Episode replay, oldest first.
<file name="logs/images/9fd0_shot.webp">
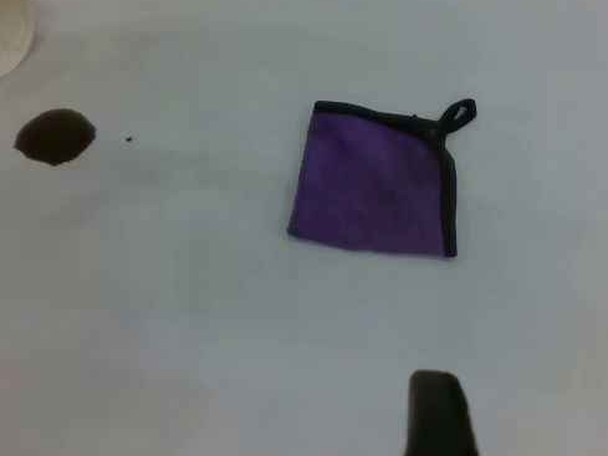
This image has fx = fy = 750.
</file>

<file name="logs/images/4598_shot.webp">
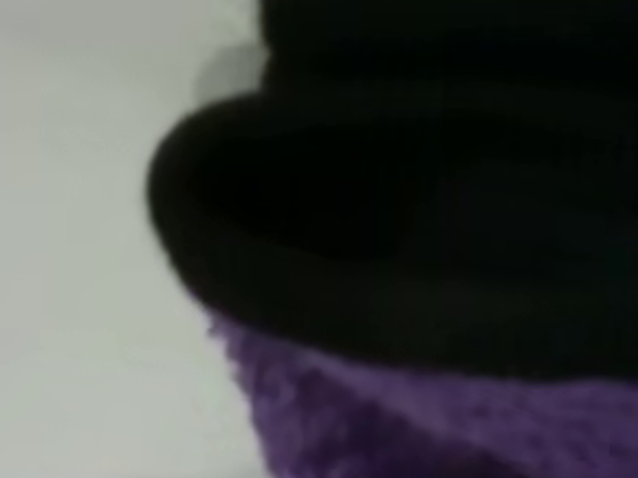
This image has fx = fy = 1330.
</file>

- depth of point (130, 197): 12 cm
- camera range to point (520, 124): 11 cm
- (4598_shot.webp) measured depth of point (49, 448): 13 cm
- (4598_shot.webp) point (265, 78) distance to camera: 11 cm
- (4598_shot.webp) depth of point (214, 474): 13 cm
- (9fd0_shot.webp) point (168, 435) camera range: 47 cm
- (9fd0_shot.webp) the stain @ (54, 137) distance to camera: 57 cm
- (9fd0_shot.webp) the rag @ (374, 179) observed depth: 55 cm
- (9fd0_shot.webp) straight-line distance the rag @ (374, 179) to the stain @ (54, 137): 24 cm
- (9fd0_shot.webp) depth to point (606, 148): 57 cm
